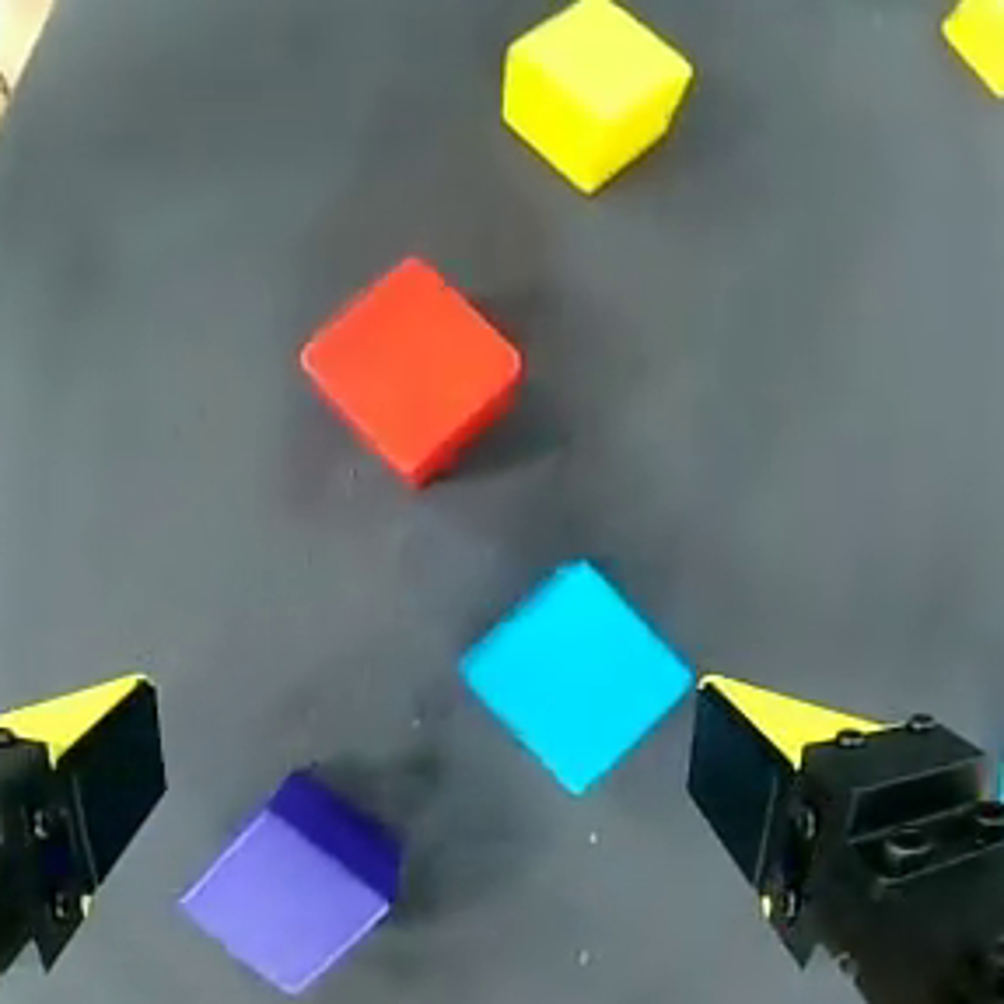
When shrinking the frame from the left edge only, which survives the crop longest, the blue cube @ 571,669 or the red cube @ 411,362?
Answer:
the blue cube
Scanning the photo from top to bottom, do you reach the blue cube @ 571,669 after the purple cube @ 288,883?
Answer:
no
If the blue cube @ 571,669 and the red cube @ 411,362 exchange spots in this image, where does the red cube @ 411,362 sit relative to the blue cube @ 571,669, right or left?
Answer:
right
